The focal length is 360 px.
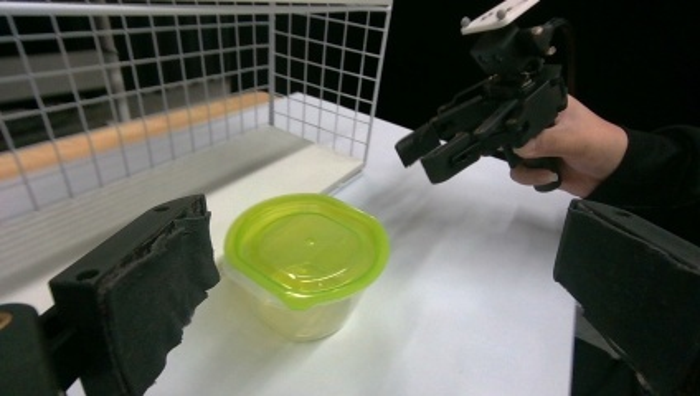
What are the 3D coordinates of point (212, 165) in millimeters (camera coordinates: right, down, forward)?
(-150, -36, 390)

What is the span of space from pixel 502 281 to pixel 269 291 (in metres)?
0.218

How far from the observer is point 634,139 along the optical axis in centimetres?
28.9

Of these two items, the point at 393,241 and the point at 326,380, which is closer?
the point at 326,380

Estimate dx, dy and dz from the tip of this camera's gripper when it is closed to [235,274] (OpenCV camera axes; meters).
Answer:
(-0.076, 0.037, 0.094)

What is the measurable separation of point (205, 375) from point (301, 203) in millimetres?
128

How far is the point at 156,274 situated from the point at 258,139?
407 mm

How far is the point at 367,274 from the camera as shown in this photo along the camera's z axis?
21.7cm

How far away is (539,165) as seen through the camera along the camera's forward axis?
0.314m

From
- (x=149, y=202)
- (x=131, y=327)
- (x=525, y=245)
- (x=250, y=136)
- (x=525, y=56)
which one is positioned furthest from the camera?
(x=250, y=136)

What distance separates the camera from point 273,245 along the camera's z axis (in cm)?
23.5

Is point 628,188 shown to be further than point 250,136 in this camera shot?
No

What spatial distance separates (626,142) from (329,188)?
10.61 inches

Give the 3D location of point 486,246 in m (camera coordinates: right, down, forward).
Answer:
(0.136, 0.048, 0.358)

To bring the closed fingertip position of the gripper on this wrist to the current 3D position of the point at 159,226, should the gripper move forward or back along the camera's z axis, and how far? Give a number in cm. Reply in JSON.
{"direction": "back", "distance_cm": 3.9}

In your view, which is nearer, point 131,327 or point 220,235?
point 131,327

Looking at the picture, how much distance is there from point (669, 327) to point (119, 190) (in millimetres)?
382

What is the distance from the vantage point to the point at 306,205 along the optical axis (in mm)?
272

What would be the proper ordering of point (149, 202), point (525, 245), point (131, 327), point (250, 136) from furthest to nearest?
1. point (250, 136)
2. point (525, 245)
3. point (149, 202)
4. point (131, 327)

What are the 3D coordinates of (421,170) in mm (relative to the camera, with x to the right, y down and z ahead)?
(95, -37, 477)

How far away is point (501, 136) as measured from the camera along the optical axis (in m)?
0.271

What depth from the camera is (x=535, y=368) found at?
0.811ft

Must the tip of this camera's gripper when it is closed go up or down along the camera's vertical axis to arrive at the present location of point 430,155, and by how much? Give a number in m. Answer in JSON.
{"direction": "up", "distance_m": 0.039}

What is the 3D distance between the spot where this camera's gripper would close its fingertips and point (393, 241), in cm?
23.6

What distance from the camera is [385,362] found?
23.7 centimetres

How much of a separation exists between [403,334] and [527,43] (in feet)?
0.738

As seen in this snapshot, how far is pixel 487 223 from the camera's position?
39.2 centimetres
